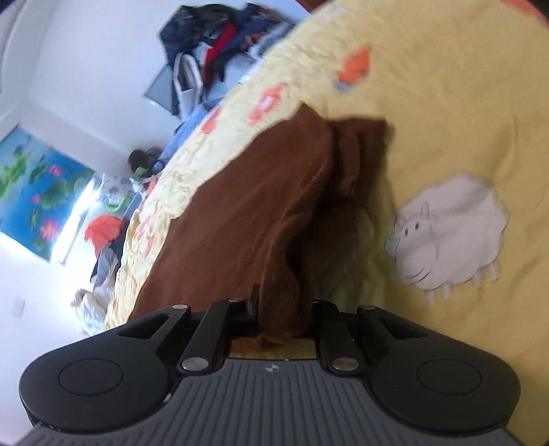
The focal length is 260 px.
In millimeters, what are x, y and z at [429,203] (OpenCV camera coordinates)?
(90, -15, 126)

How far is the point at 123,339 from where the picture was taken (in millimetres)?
61

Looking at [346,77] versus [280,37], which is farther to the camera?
[280,37]

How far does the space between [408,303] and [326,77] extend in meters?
0.283

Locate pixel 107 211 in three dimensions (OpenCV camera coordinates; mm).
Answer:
(-1678, -189, 2200)

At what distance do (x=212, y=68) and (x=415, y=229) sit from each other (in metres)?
2.007

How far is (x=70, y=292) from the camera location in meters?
1.691

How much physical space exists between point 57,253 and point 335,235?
2566 mm

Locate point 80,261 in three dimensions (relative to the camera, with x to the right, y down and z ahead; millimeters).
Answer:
(-1791, 294, 1871)

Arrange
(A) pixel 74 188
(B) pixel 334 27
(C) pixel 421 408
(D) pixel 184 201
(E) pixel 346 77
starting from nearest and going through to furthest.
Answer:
(C) pixel 421 408 < (E) pixel 346 77 < (B) pixel 334 27 < (D) pixel 184 201 < (A) pixel 74 188

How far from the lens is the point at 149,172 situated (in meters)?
1.198

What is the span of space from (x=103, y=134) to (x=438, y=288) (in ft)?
10.905

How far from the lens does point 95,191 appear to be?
2.211 meters

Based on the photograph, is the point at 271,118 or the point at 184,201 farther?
the point at 184,201

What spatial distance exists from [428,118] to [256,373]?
185 mm

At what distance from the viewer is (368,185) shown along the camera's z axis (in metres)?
0.160

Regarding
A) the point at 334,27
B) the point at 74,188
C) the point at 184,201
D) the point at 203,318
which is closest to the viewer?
the point at 203,318

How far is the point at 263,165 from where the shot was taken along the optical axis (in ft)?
0.816

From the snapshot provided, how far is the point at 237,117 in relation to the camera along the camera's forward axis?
1.578 ft

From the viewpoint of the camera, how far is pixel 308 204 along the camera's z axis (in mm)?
129

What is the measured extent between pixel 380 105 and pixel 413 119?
0.141 ft

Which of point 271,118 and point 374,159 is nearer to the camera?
point 374,159

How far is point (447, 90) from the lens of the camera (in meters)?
0.136
